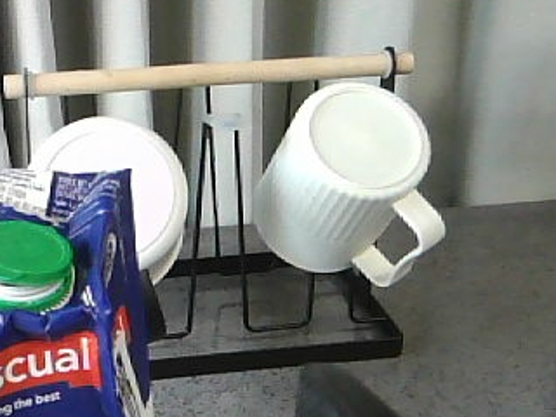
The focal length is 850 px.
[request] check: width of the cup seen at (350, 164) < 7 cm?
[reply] No
